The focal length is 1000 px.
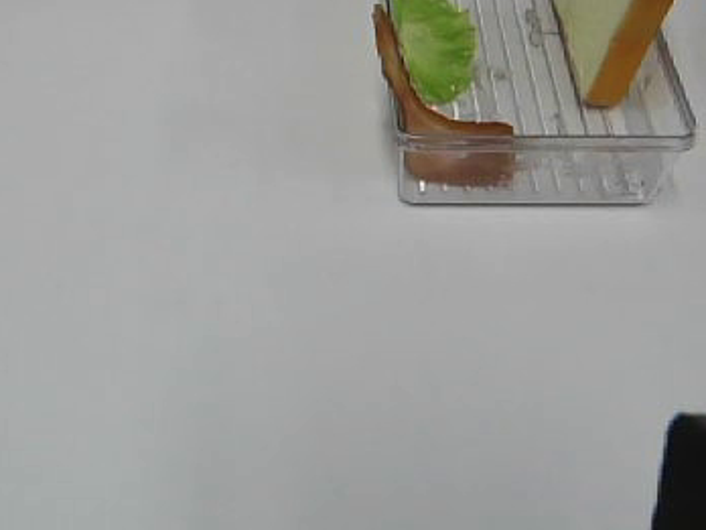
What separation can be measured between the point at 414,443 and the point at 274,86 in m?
0.22

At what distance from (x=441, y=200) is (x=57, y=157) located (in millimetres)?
191

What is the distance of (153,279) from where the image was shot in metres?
0.45

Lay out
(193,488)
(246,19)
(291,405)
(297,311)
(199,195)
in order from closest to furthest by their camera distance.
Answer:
(193,488)
(291,405)
(297,311)
(199,195)
(246,19)

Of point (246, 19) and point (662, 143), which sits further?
point (246, 19)

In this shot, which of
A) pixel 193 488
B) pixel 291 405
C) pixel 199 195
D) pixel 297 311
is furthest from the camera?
pixel 199 195

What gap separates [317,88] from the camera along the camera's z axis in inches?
20.90

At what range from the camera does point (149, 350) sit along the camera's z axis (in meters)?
0.42

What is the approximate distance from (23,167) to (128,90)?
7.4 cm

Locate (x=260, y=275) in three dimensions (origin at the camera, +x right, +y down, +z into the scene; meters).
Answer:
(-0.042, 0.005, 0.451)

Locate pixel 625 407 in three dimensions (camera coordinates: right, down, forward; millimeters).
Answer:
(110, 57, 419)

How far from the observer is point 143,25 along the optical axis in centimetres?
55.6

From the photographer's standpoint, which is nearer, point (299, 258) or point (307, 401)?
point (307, 401)

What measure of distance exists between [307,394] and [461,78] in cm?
21.1

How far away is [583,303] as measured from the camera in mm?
451

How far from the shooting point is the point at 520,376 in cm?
42.5

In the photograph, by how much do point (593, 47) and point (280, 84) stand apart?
161 millimetres

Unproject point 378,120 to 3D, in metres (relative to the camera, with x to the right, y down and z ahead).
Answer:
(0.013, -0.075, 0.518)

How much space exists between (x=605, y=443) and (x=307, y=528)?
0.12 meters

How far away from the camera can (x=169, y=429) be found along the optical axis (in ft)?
1.31

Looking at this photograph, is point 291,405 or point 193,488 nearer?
point 193,488

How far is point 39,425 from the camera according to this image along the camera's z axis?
397 millimetres

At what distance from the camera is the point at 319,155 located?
1.640 ft
